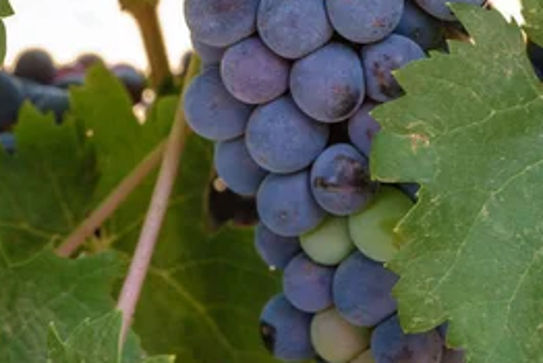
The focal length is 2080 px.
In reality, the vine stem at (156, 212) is 0.4 centimeters wide.
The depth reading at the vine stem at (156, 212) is 43.2 centimeters.
